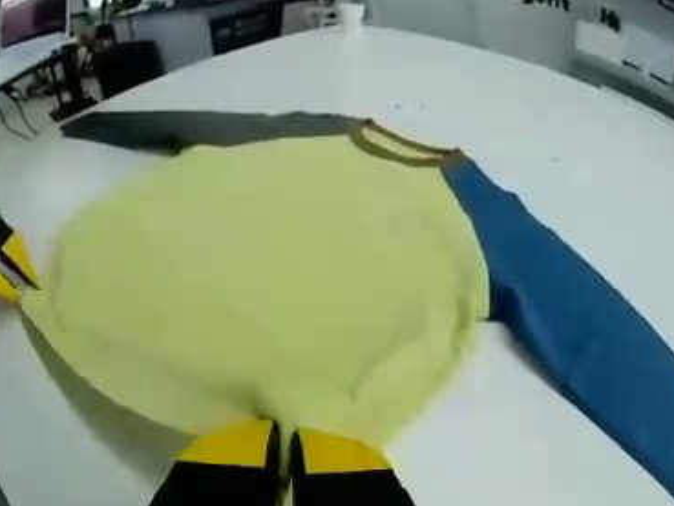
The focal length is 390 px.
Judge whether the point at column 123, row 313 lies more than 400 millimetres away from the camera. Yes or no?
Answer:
no
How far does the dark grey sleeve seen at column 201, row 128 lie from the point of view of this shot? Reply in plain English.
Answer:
The dark grey sleeve seen at column 201, row 128 sits about 450 millimetres away.
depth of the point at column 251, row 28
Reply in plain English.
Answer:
2067 millimetres.
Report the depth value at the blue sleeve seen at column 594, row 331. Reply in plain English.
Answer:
Roughly 238 millimetres from the viewpoint.
